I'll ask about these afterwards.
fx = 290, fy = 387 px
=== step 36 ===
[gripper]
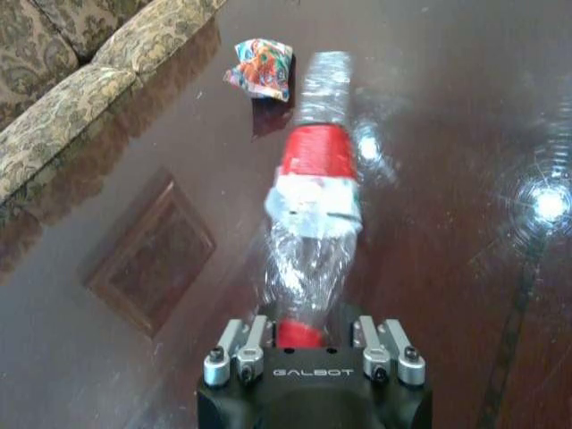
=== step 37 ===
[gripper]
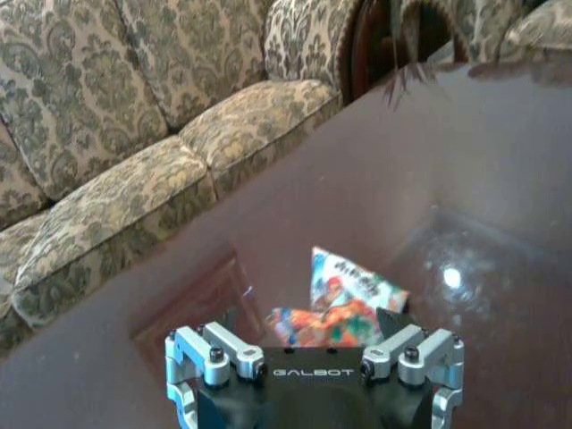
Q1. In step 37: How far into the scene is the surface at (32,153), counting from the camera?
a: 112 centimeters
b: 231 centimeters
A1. a

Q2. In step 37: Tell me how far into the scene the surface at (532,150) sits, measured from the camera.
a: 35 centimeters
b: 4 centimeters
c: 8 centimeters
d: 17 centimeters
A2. a

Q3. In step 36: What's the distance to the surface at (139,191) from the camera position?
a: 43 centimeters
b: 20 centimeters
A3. a

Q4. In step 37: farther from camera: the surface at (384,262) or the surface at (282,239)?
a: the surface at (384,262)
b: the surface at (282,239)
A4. b

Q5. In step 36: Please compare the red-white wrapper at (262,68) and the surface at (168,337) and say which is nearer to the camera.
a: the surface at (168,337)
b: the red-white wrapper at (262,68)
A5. a

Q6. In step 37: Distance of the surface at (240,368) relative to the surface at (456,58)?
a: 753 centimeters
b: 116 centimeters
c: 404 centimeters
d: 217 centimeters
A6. b

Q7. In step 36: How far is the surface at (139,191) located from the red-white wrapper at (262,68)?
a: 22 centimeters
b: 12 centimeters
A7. a

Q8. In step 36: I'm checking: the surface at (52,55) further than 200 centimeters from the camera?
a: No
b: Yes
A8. a

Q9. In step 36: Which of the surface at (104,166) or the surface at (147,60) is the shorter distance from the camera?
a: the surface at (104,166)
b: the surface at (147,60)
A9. a

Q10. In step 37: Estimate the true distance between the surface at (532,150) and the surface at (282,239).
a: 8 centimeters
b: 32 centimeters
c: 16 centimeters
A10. b

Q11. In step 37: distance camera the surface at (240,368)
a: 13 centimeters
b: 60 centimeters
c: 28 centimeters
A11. a

